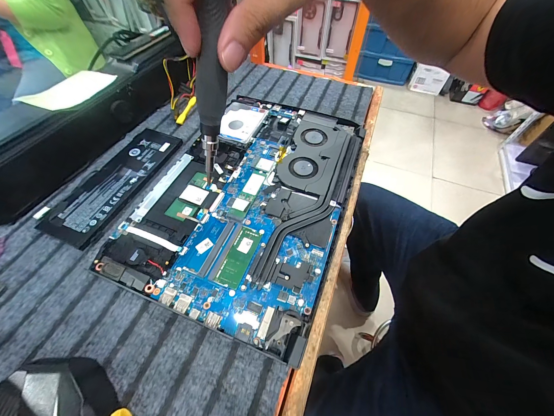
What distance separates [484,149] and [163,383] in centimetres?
202.1

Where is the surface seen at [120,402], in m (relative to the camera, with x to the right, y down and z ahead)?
(-0.137, 0.170, 0.203)

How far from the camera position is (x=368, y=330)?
914mm

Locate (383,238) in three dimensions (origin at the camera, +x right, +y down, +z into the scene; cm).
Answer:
(26.8, 7.7, 58.9)

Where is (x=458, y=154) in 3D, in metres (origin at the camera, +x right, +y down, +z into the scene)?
(1.160, -0.341, 1.486)

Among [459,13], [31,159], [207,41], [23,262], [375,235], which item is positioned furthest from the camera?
[375,235]

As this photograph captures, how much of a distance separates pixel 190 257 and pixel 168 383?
4.57 inches

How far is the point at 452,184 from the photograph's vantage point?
1356mm

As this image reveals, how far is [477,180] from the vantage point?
1.355 m

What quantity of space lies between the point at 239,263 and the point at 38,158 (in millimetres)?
304

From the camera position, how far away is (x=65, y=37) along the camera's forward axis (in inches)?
40.58

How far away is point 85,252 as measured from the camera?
0.279m

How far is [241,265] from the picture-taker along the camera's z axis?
0.834ft

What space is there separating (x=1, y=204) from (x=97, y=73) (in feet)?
0.730

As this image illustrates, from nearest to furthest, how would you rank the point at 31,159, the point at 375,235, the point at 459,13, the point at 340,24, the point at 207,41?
the point at 207,41 < the point at 459,13 < the point at 31,159 < the point at 375,235 < the point at 340,24

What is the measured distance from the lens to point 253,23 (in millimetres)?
134

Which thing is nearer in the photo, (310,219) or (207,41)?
(207,41)

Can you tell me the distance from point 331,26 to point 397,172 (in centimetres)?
93.1

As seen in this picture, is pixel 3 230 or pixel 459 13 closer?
pixel 459 13

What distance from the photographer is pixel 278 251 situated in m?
0.268

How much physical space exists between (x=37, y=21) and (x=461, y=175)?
217.7cm

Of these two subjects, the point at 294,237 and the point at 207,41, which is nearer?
the point at 207,41

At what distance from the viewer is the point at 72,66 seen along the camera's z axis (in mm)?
1085
